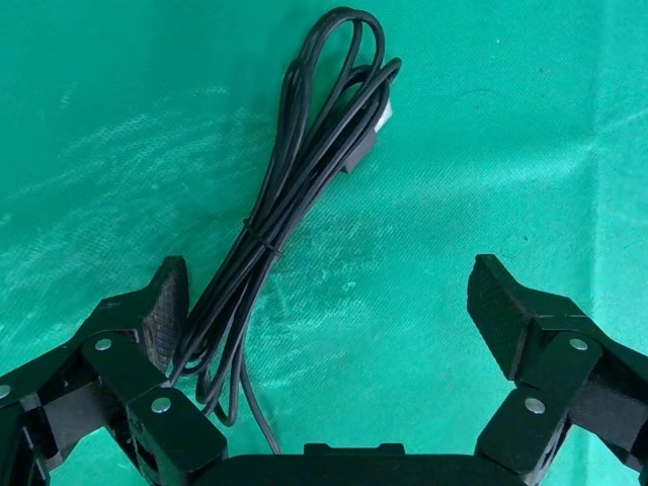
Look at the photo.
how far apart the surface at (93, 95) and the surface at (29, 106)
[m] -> 0.018
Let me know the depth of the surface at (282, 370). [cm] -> 16.4
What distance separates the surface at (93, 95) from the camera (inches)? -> 5.1
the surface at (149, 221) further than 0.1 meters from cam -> Yes.
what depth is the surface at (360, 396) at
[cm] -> 17.5
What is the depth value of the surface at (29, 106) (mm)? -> 125
